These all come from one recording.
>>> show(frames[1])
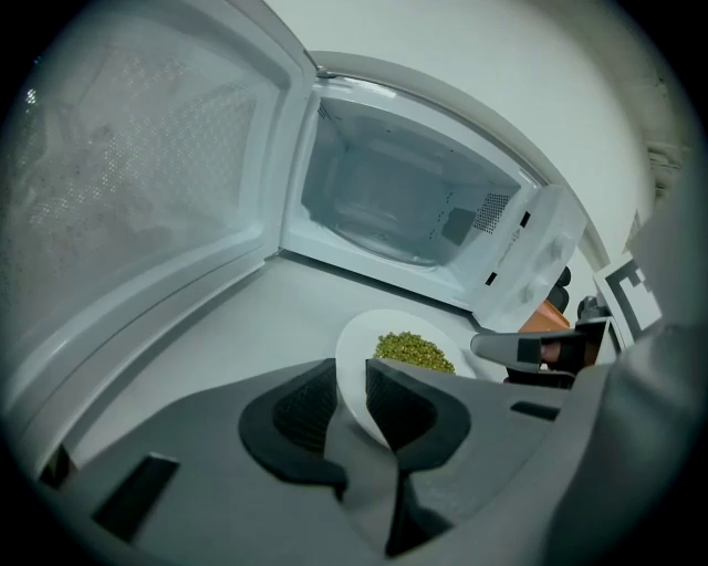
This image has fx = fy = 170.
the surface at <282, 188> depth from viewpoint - 175 millimetres
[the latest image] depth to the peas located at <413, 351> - 155 millimetres
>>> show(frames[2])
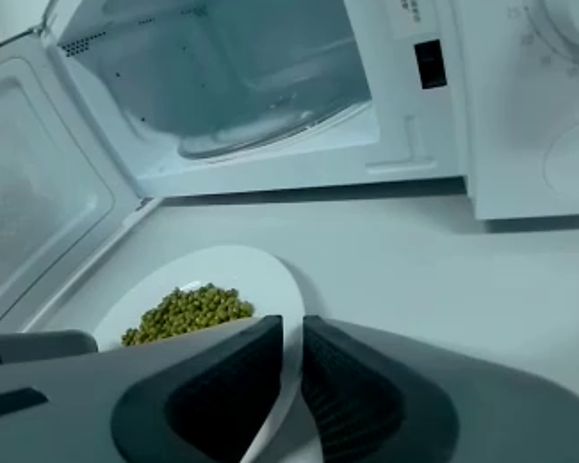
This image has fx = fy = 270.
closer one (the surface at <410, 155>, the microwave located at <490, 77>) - the microwave located at <490, 77>
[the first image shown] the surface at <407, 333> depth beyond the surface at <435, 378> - 107 millimetres
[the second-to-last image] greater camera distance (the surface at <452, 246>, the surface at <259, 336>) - the surface at <452, 246>
